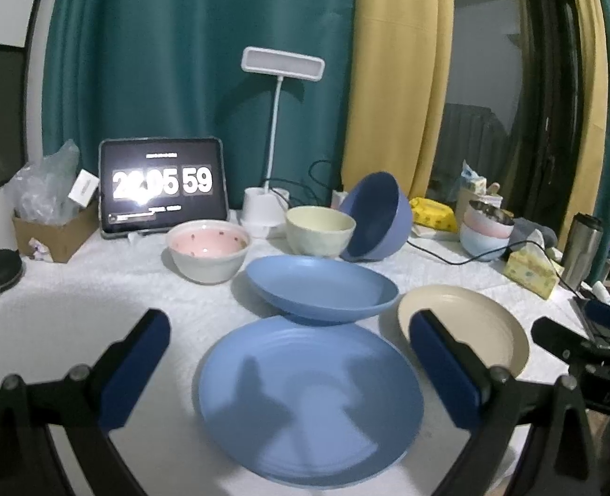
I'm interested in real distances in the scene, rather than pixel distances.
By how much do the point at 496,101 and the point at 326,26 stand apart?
1271 mm

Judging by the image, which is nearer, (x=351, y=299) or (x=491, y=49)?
(x=351, y=299)

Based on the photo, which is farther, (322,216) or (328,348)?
(322,216)

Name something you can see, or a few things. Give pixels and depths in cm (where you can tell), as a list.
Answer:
- pink-lined bowl (209, 249): 43.2 cm
- cream bowl (320, 229)
- dark blue bowl (378, 224): 51.9 cm
- cardboard box (55, 233): 31.0 cm
- tablet clock (162, 186): 47.3 cm
- deeper blue plate (321, 287): 40.6 cm

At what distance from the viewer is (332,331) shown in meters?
0.306

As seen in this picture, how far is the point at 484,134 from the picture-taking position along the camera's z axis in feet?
4.402

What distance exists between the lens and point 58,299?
26.9 cm

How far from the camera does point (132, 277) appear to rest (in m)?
0.354

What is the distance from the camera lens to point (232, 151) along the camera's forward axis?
0.574 metres

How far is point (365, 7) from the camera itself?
0.438 m

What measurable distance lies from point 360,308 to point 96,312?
0.309 m

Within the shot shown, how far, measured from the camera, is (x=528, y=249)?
45.1 cm

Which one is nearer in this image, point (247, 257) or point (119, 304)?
point (119, 304)

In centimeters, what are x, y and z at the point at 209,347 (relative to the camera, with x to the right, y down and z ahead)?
(-9.9, 10.5, 27.8)

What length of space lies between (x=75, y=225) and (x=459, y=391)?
19.82 inches

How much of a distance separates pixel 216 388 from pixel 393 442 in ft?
0.507

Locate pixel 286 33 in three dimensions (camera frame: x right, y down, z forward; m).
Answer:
(-0.031, -0.428, 0.458)

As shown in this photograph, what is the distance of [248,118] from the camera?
53.2 cm
